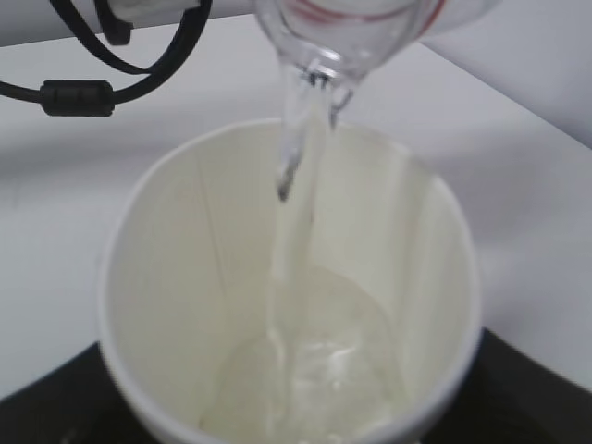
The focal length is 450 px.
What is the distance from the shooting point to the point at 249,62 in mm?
539

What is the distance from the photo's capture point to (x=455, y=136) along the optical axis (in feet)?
1.301

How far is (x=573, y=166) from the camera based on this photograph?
35.8cm

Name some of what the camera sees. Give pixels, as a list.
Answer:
- stream (296,203)
- cup (185,277)
- black cable (78,95)

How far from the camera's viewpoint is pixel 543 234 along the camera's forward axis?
0.300 meters

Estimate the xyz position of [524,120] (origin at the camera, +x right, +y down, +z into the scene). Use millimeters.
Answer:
(205, -77, 414)

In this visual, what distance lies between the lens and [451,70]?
19.77 inches

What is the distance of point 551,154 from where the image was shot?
373mm

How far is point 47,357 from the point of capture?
9.35 inches

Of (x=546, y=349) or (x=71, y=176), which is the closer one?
(x=546, y=349)

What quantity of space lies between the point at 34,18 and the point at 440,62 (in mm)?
533

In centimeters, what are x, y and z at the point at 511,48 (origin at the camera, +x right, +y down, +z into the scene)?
(20.6, -15.2, 44.3)

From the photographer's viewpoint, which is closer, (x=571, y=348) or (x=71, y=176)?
(x=571, y=348)

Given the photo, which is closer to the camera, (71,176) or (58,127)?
(71,176)

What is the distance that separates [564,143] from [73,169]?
407mm

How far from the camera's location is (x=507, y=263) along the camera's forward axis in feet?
0.920

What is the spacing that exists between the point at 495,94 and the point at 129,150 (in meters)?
0.352
